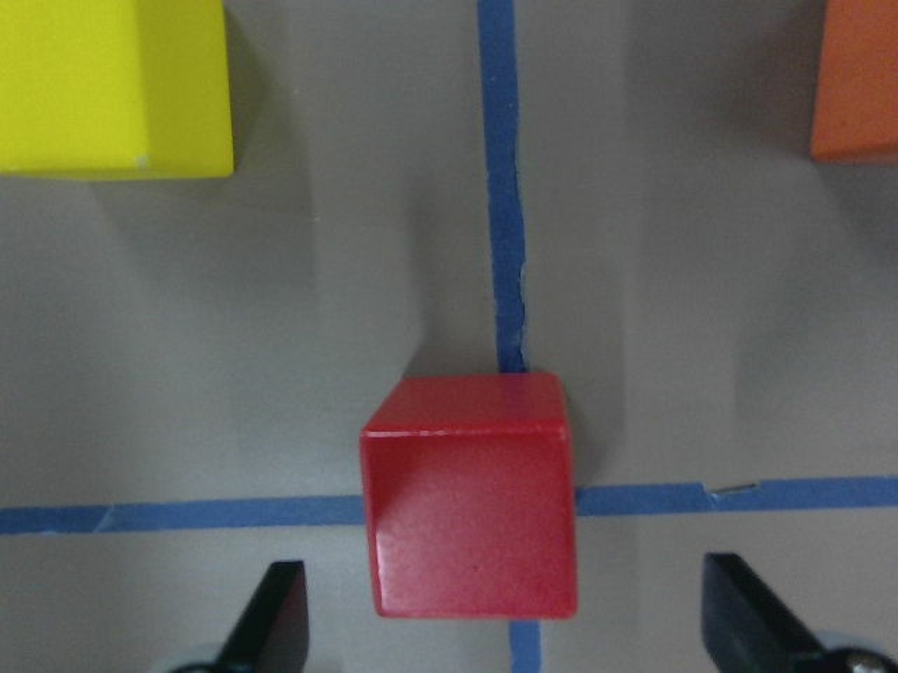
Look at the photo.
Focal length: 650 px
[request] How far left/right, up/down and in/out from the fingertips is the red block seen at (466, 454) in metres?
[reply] left 0.008, up 0.031, back 0.006
